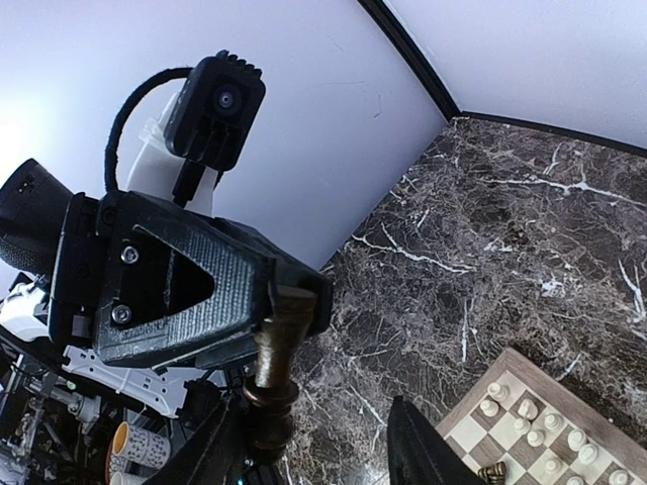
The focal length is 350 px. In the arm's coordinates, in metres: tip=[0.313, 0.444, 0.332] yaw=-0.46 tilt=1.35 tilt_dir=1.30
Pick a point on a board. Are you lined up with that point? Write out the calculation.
Board: at (483, 440)
Where the gripper would land if it went straight down: (315, 419)
Offset right in the image ~ -0.020 m (measured parallel to the ground, though from here the point appears right of the landing spot)
Offset up in the image ~ 0.043 m (measured parallel to the ground, though from here the point appears below the landing spot)
Image right, in the arm's axes = (cos(yaw), sin(yaw)) = (cos(-0.46), sin(-0.46)) = (0.896, -0.444)
Image up, in the arm's axes = (-sin(yaw), cos(yaw)) = (0.444, 0.896)
Move = offset right * image right + offset up * image up = -0.020 * (0.896, -0.444) + 0.043 * (0.444, 0.896) = (0.001, 0.047) m
New position = tip + move = (0.313, 0.444) + (0.001, 0.047) = (0.314, 0.491) m
Distance to move = sqrt(0.001**2 + 0.047**2) = 0.047 m
Lined up (within 0.02 m)? 0.047 >= 0.02, so no
